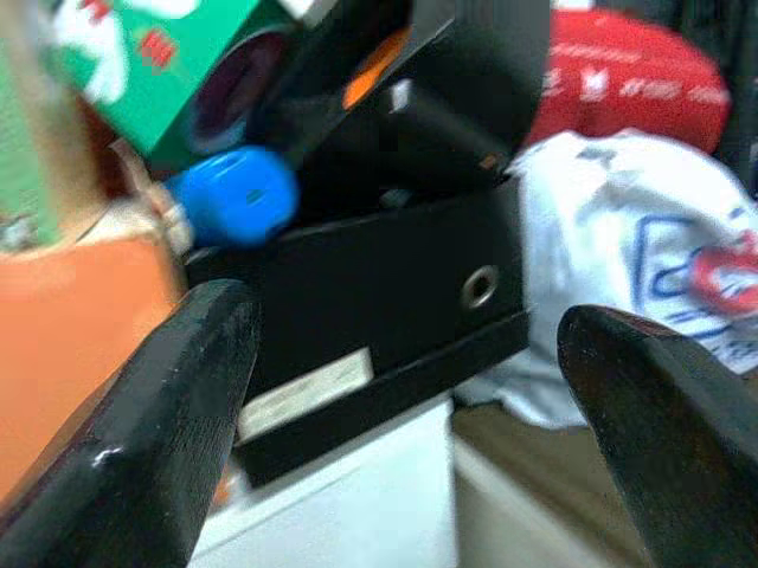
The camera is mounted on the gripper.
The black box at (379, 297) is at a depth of 26.0 cm.
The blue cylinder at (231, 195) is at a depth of 18.6 cm.
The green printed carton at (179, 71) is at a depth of 26.9 cm.
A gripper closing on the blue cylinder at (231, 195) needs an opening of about 4.7 cm.
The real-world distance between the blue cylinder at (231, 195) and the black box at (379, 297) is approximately 10.2 cm.
